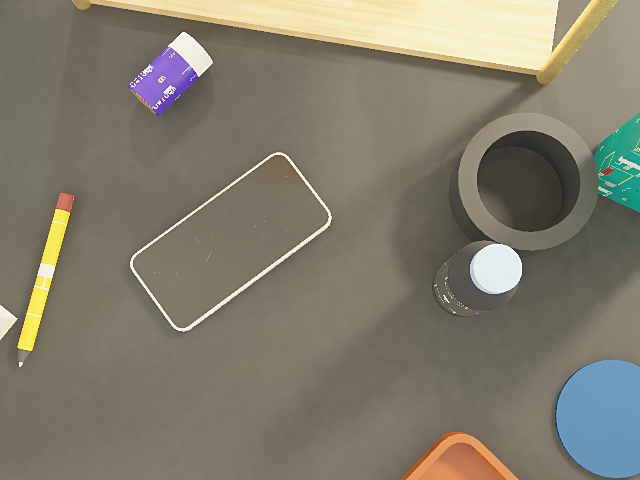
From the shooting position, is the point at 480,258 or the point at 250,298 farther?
the point at 250,298

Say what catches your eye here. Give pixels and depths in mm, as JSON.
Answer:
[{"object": "marker", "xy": [44, 276], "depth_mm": 657}, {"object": "bottle", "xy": [477, 279], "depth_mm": 529}]

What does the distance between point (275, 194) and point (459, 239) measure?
0.148 meters

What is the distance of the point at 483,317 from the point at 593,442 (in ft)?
0.404

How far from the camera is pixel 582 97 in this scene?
688 mm

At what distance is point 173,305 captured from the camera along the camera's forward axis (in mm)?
657

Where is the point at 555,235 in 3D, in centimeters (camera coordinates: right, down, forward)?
(17.1, -0.3, 62.4)

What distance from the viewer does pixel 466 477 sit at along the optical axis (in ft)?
2.111

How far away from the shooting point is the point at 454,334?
2.170 ft

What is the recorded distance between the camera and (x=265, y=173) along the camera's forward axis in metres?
0.671

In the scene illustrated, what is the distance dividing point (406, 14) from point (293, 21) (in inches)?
3.56

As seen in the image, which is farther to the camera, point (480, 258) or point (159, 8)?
point (159, 8)

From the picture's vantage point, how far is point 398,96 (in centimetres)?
68.8

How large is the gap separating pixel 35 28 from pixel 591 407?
53.0 cm

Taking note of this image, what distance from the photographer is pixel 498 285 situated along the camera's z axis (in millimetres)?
528

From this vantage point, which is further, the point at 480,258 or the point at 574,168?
the point at 574,168

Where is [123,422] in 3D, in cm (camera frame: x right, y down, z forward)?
(-14.9, 13.9, 65.3)

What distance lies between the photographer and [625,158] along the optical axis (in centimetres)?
58.3
